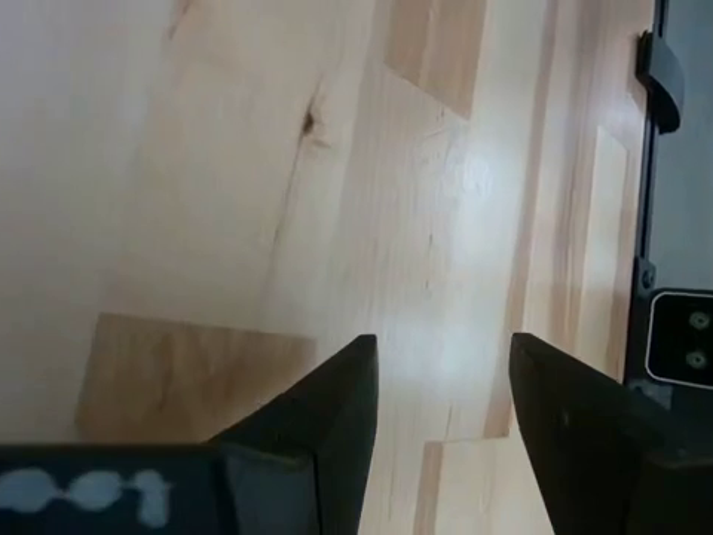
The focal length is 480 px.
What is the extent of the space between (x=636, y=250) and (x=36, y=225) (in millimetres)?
253

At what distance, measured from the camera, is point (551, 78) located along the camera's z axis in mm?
187

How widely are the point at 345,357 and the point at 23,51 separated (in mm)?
74

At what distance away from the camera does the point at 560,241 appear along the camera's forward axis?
0.190 m

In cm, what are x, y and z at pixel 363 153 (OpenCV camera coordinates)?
(0.2, -3.0, 12.7)

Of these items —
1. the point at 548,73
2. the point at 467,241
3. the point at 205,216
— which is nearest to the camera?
the point at 205,216

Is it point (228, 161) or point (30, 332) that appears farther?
point (228, 161)

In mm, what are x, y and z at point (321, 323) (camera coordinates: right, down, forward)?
(-8, 14, 119)

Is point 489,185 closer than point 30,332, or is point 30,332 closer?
point 30,332

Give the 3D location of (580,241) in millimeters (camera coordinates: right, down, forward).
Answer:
(97, -11, 200)

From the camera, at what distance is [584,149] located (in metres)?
0.204

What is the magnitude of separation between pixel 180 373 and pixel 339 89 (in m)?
0.076

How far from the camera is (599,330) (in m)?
0.212

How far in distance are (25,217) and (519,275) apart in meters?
0.144

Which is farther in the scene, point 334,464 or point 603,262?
point 603,262

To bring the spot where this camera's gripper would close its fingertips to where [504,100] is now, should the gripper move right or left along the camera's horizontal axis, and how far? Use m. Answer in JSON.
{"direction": "right", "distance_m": 0.031}

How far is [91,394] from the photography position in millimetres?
89

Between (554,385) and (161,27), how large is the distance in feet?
0.323

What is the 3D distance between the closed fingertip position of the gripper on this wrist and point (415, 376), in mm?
33

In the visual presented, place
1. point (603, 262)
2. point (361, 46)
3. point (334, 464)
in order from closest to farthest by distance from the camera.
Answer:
point (334, 464) < point (361, 46) < point (603, 262)

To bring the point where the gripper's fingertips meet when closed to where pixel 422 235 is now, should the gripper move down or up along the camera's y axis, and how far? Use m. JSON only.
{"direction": "up", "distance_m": 0.029}

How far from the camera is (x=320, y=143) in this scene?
119mm

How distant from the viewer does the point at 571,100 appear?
19.6 centimetres

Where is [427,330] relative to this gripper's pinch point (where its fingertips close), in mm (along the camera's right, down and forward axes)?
(0, -1, 34)

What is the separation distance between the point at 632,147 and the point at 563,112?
0.235 ft

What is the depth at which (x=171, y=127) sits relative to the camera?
9.8 cm

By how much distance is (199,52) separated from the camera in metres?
0.101
